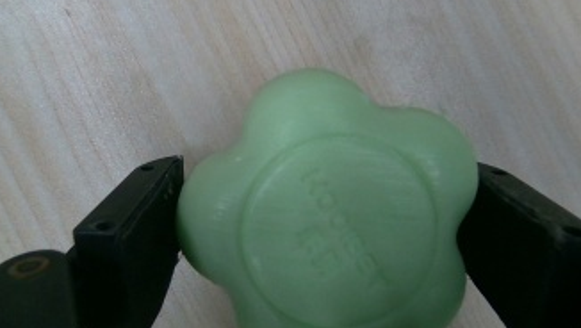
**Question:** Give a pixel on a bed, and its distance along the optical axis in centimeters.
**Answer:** bed not found

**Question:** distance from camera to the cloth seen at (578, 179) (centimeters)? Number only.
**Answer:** no cloth visible

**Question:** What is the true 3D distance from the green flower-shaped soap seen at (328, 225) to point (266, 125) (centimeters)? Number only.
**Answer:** 2.1

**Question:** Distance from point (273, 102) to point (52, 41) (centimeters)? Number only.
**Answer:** 7.2

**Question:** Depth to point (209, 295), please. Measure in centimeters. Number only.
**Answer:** 11.4

